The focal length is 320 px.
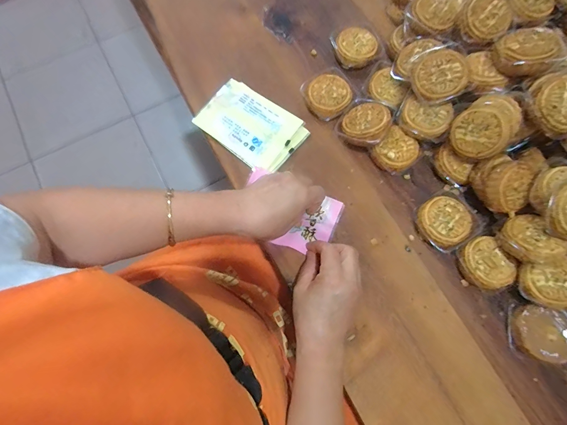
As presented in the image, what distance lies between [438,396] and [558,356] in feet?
0.48

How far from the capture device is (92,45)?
1374mm

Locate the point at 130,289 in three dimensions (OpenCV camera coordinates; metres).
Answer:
(-0.110, 0.056, 0.233)

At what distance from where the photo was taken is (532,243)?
38.5 centimetres

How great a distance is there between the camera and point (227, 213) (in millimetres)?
344

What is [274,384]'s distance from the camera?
35.1 centimetres

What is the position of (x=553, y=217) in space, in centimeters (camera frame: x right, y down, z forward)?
(30.8, 0.5, 37.0)

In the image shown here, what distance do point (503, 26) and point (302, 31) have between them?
29.5 cm

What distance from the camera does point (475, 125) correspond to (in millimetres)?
413

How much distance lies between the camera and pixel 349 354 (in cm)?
41.2

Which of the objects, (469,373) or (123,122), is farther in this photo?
(123,122)

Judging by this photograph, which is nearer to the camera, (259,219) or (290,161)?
(259,219)

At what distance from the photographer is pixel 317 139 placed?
49.9cm

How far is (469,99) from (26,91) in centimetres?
170.2

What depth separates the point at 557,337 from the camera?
0.39m

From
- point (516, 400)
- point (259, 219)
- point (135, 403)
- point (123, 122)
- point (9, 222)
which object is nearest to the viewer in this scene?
point (135, 403)

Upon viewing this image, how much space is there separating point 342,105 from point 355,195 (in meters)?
0.14

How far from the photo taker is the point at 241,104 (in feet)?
1.65

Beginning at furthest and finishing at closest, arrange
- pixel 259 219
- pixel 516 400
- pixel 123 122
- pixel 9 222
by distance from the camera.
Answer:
1. pixel 123 122
2. pixel 516 400
3. pixel 259 219
4. pixel 9 222

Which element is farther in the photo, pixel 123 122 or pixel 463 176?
pixel 123 122

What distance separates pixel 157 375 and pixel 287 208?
225 mm

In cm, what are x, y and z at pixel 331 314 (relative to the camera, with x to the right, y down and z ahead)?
(5.4, 11.6, 36.9)

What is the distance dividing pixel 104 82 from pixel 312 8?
3.989 ft
